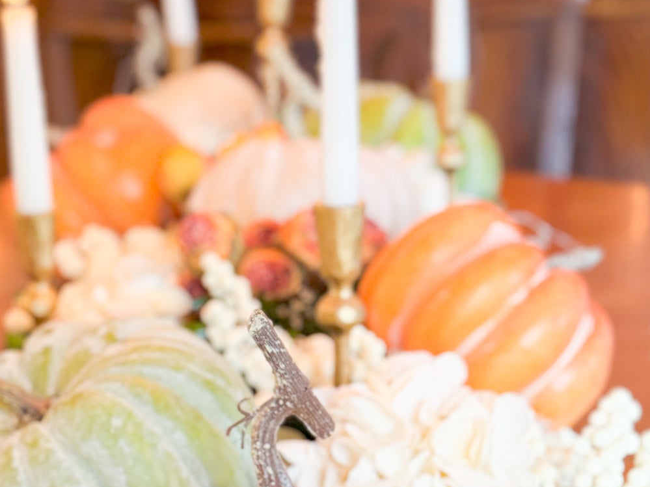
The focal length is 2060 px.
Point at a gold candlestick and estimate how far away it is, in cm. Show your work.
Location: (340, 279)
Opposite edges: (339, 207), (341, 384)
Apparent size = sqrt((341 - 339)^2 + (384 - 207)^2) = 177 px
Real size ≈ 10.7 cm
Depth = focal length * real size / apparent size = 2060 * 10.7 / 177 = 124.5 cm
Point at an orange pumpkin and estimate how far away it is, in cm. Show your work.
Location: (492, 310)
Opposite edges: (384, 248), (608, 375)
Apparent size = sqrt((608 - 384)^2 + (375 - 248)^2) = 257 px
Real size ≈ 16.0 cm
Depth = focal length * real size / apparent size = 2060 * 16.0 / 257 = 128.2 cm
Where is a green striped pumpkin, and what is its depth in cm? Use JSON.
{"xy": [61, 469], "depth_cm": 105.8}
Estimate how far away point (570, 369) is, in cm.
127.3
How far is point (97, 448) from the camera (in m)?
1.06
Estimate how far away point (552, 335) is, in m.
1.27
